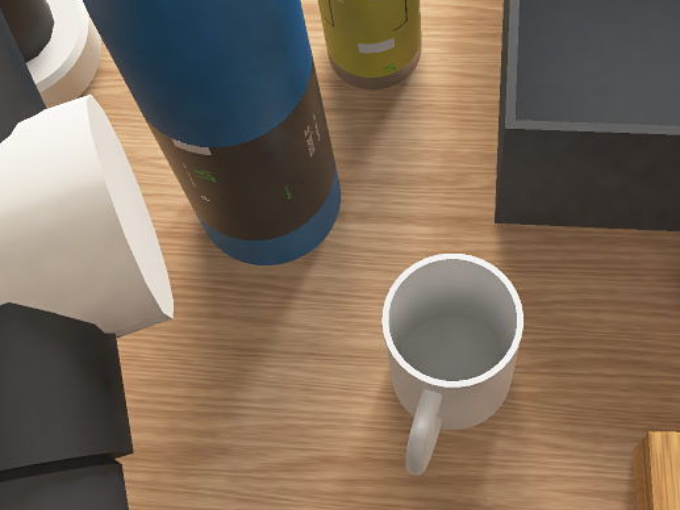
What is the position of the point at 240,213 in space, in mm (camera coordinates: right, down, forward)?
(-53, -22, 576)

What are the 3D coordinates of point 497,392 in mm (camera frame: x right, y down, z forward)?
(82, 71, 557)

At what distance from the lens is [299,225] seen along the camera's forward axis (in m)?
0.609

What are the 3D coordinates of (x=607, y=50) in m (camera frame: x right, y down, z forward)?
(0.168, -0.129, 0.678)

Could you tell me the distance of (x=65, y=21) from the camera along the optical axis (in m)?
0.683

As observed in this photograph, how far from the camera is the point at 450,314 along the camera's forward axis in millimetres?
619

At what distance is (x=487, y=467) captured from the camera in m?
0.593

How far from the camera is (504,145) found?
21.68 inches

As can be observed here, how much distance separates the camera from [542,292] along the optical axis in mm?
627

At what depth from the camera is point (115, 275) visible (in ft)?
1.036

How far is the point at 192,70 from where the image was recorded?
0.442 meters

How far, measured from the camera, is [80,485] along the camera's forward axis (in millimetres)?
312
